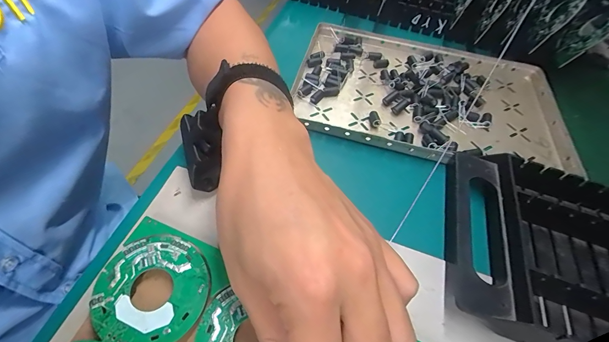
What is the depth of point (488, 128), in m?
0.336
